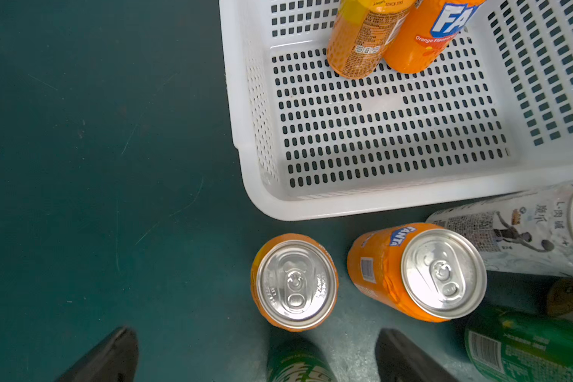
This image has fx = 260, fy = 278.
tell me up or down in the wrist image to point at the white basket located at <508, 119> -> up
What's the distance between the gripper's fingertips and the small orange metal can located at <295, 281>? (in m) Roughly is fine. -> 0.08
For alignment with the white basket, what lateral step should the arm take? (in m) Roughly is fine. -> right: 0.29
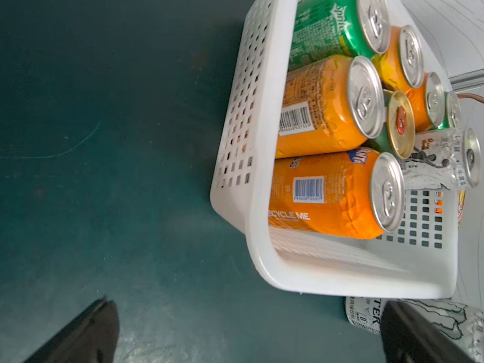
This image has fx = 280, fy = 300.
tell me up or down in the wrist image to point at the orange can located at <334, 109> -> up
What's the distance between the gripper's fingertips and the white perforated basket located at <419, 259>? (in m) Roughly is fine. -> 0.34
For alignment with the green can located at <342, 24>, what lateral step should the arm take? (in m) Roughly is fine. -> right: 0.07
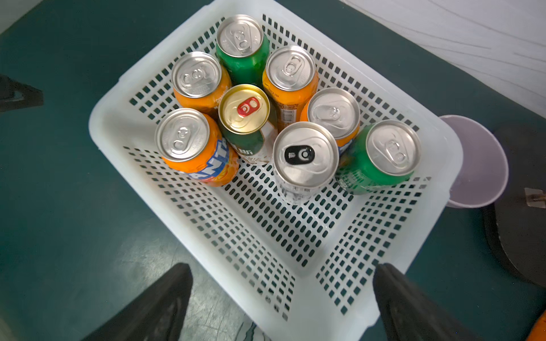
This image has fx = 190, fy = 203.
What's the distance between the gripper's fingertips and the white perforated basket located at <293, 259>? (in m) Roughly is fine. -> 0.19
